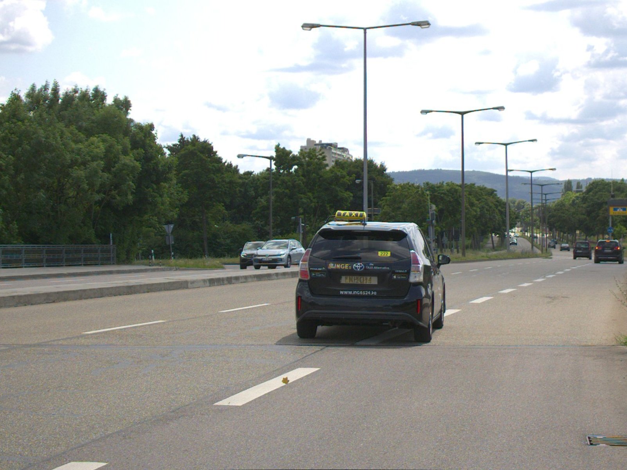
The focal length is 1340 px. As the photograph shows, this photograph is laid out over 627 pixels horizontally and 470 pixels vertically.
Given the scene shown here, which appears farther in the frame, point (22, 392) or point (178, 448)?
point (22, 392)

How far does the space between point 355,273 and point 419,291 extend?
803 millimetres

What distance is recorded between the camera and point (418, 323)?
1620 cm

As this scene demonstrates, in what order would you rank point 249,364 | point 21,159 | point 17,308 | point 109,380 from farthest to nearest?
point 21,159 → point 17,308 → point 249,364 → point 109,380

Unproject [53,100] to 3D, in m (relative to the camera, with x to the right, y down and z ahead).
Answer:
(-14.08, -7.23, 72.83)

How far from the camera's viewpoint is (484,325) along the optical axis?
21039mm

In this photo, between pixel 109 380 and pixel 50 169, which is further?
pixel 50 169

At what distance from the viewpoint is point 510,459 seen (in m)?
9.07

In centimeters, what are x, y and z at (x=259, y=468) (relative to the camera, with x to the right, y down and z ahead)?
(-34, 146, 849)

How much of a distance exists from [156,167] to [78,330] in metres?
54.3

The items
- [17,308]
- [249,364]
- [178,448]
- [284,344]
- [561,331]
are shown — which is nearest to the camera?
[178,448]

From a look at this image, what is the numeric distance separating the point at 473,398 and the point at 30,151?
5319 cm

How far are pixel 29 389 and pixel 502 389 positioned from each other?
4.38 metres

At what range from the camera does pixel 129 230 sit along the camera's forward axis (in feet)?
243

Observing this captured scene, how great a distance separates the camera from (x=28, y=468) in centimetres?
834

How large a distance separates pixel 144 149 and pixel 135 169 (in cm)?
404

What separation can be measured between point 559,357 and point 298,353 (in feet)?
10.1

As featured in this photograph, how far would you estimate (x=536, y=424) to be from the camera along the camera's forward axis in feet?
34.3

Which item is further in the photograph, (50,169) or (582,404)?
(50,169)

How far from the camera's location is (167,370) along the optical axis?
13798mm

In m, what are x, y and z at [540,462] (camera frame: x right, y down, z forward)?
(1.50, 1.49, 8.84)

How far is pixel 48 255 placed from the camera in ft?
211

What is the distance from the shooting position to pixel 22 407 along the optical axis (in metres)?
10.9
